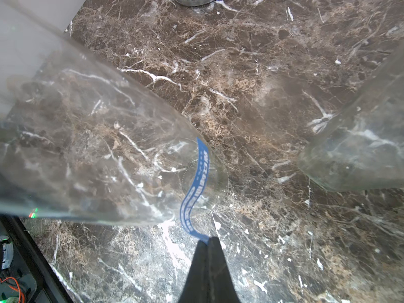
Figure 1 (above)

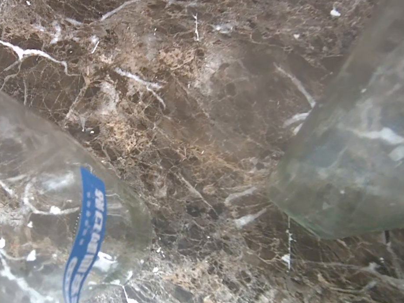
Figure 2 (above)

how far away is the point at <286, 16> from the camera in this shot That's 0.266 meters.
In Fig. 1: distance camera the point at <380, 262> 0.164 meters from the camera.
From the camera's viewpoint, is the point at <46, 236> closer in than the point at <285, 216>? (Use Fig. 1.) no
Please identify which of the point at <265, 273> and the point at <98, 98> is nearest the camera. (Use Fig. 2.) The point at <265, 273>, by the look of it.
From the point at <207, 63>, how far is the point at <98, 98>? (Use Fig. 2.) ~0.098 meters
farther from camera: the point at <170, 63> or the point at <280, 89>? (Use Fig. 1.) Farther: the point at <170, 63>
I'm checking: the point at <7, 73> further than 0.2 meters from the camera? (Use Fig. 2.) yes
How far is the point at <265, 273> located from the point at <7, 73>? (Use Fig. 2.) Straight line: 0.288 meters.
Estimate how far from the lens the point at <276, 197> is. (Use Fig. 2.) About 0.206 meters from the camera.
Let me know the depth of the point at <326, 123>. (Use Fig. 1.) It's roughly 0.206 meters from the lens.
